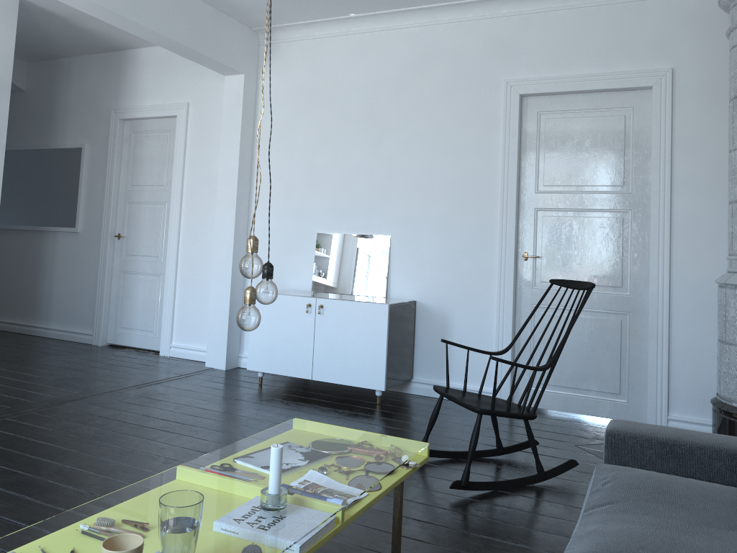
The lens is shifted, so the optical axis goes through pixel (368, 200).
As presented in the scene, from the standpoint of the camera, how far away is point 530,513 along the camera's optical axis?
2.78m

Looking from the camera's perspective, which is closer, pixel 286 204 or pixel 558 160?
pixel 558 160

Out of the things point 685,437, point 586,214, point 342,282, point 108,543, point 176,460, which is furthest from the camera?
point 342,282

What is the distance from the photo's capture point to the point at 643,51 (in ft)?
14.7

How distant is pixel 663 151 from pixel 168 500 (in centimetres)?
395

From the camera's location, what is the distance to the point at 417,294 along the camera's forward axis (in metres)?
5.06

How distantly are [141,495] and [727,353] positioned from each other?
19.4ft

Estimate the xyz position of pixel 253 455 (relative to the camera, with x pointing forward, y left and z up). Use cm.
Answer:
(704, 127, -283)

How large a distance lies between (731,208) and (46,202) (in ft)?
21.6

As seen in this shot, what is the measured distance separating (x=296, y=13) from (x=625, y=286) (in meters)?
3.42

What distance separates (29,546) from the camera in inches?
260

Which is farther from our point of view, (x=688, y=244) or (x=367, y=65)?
(x=367, y=65)

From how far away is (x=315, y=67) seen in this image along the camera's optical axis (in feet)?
18.6

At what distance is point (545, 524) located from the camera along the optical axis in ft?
8.78

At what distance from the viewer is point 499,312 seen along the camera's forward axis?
4.74 metres

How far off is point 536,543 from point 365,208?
3.19 metres

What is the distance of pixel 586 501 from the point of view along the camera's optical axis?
2.07 metres

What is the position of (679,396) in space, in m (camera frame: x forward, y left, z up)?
(4.21, -2.06, -1.30)

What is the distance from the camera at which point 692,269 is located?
13.9ft

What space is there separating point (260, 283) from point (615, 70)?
3.53m

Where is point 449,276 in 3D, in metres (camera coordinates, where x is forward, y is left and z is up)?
(4.96, -0.63, -0.59)

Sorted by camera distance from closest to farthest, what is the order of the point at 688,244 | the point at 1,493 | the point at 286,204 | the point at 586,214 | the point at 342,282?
the point at 1,493, the point at 688,244, the point at 586,214, the point at 342,282, the point at 286,204

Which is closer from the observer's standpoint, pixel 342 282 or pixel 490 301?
pixel 490 301
